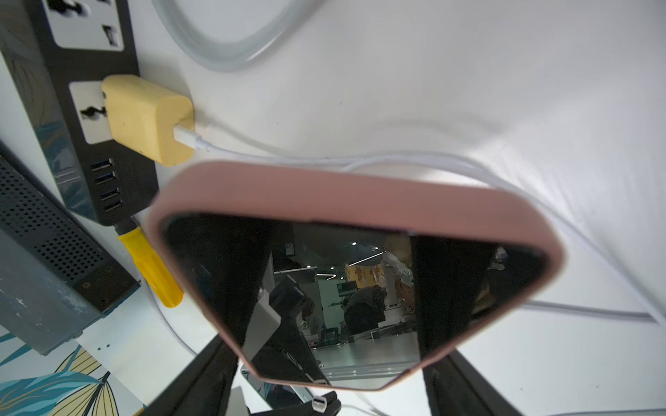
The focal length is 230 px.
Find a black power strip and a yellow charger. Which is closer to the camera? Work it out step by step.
Black power strip: at (133, 187), depth ≈ 18.5 cm
Yellow charger: at (144, 119), depth ≈ 14.1 cm
Compare the depths: 14.1 < 18.5
Answer: yellow charger
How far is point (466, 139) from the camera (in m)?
0.12
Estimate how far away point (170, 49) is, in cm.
14.7
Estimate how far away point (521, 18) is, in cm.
9.2
